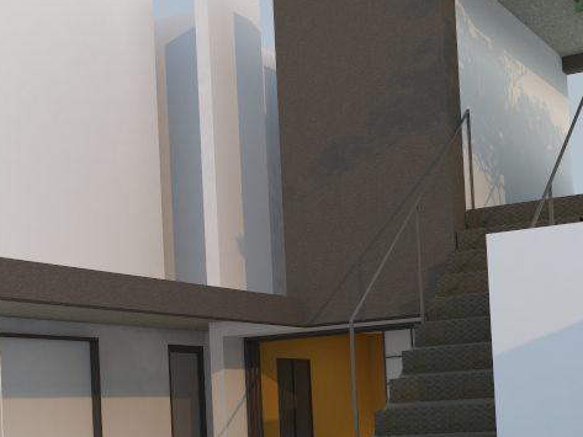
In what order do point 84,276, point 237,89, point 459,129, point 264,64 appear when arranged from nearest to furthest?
point 84,276 → point 459,129 → point 237,89 → point 264,64

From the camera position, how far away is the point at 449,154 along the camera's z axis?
9651mm

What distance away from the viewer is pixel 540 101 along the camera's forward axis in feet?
39.5

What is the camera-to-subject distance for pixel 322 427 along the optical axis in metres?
12.5

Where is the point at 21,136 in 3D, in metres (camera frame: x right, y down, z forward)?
(-2.41, -0.72, 10.33)

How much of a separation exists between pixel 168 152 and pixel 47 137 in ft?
7.70

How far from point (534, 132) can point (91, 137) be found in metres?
4.58

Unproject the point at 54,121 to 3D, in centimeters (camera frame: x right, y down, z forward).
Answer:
(-220, -88, 1073)

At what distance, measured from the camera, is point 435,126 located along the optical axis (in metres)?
9.77

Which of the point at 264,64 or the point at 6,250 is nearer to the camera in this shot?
the point at 6,250

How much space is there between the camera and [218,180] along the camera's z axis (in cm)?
1142

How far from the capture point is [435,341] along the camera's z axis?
332 inches

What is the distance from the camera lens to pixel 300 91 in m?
10.6

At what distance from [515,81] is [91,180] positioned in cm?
440

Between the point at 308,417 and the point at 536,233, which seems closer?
the point at 536,233

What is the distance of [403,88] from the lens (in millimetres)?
9990

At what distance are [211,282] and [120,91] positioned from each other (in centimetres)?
215

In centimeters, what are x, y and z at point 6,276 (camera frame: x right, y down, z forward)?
(-182, 39, 724)

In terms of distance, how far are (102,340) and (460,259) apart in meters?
3.74

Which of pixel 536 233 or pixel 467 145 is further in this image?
pixel 467 145

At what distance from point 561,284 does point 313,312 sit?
12.4 ft

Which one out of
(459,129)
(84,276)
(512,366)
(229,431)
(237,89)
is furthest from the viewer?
(237,89)

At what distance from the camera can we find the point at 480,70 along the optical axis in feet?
34.5
